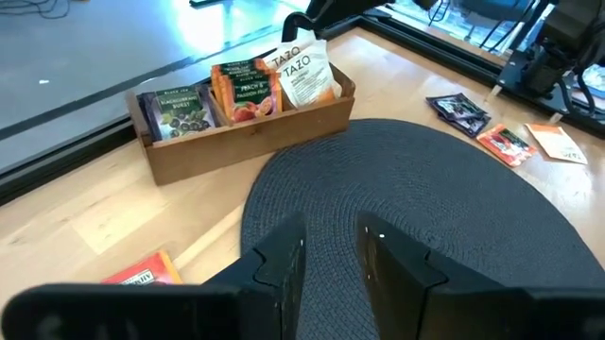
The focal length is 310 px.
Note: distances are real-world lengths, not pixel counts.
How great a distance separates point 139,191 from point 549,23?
0.63 metres

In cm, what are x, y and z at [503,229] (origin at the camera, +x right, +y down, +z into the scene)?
(22.5, 6.4, 34.4)

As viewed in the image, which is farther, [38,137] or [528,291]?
[38,137]

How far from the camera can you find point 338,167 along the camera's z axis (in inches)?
14.31

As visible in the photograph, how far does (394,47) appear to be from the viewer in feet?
2.04

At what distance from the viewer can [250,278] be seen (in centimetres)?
6.1

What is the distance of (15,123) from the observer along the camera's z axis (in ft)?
4.39

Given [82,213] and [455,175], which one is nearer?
[82,213]

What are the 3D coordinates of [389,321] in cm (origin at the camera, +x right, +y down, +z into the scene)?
(2.2, 3.9, 7.9)

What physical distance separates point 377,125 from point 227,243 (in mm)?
267

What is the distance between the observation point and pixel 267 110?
34.7cm

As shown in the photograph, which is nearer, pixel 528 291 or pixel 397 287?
pixel 528 291

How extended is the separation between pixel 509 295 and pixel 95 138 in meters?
0.37

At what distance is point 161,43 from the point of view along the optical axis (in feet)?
6.58

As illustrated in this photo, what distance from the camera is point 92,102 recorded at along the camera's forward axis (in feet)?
4.98

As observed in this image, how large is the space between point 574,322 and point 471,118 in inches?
19.89

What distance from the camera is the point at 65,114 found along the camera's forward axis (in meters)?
1.43
